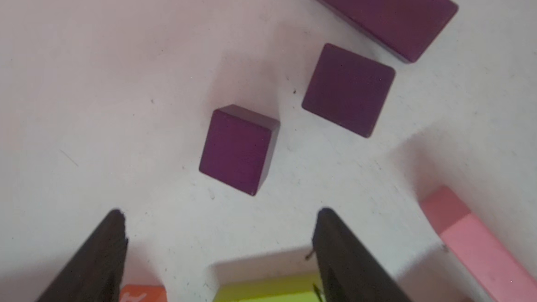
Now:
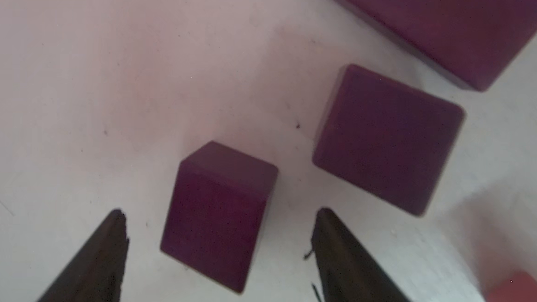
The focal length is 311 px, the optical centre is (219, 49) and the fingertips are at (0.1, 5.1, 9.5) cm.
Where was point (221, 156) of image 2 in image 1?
[240, 110]
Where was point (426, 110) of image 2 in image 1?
[372, 70]
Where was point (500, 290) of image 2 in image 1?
[430, 200]
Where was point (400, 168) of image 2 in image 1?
[356, 107]
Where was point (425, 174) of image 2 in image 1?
[372, 109]
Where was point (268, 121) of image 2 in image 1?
[273, 89]
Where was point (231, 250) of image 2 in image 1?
[247, 167]
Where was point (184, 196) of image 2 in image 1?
[214, 138]
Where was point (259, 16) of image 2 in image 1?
[267, 14]
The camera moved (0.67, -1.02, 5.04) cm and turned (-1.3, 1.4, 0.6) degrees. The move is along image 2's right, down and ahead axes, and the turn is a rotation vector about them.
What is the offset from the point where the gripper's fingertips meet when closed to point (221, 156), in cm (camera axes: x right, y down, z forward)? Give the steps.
In image 1: (240, 110)
Lens distortion: small
Without the rotation = (240, 110) rotated by (1.3, -1.4, -0.6) degrees = (233, 102)
Shift in y = 102 - 156 = -54 px
Pixels from centre = 102 - 49 = 53 px
Depth = (focal length * move down - pixels from centre * move ahead) / shift = (311 * (-1.02) - 53 * 5.04) / (-54) = (-317.22 - 267.12) / (-54) = -584.34 / (-54) = 10.8 cm
Right of the camera ~ 0.1 cm
Down from the camera ~ 3.5 cm
Offset = (right, down, depth) - fingertips = (0.1, 3.5, 10.8) - (0.1, 5.1, 9.5) = (0.0, -1.6, 1.3) cm
Would the fingertips close on that exact spot? no
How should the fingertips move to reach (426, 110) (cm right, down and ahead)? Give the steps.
In image 1: (372, 70)
Lens distortion: small
Without the rotation = (372, 70) rotated by (1.3, -1.4, -0.6) degrees = (363, 61)
Shift in x = 363 - 426 = -63 px
Pixels from centre = 363 - 219 = 144 px
Depth = (focal length * move right - pixels from centre * move ahead) / shift = (311 * 0.67 - 144 * 5.04) / (-63) = (208.37 - 725.76) / (-63) = -517.39 / (-63) = 8.2 cm
Right of the camera = (x - centre x) * depth / focal length = (426 - 219) * 8.2 / 311 = 5.5 cm
Down from the camera = (y - centre y) * depth / focal length = (110 - 49) * 8.2 / 311 = 1.6 cm
Offset = (right, down, depth) - fingertips = (5.5, 1.6, 8.2) - (0.1, 5.1, 9.5) = (5.4, -3.5, -1.3) cm
Would the fingertips close on that exact spot? no
